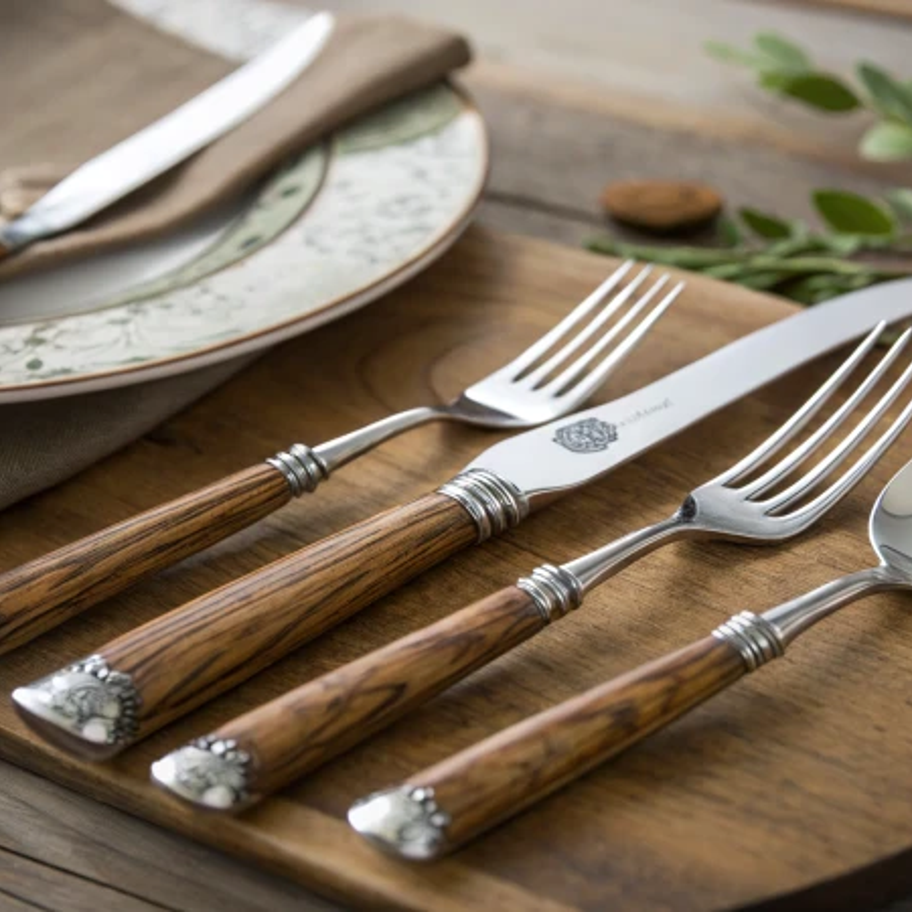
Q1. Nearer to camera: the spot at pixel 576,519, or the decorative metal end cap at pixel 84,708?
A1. The decorative metal end cap at pixel 84,708 is the nearer one.

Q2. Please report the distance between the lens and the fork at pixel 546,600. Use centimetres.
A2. Roughly 41.5 cm.

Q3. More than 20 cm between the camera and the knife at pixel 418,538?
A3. Yes

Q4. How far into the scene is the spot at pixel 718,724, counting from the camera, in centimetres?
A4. Around 41.0 cm.

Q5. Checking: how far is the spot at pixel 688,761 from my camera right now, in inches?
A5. The depth is 15.9 in.

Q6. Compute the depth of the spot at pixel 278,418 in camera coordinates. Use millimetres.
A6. It's roughly 507 mm from the lens.

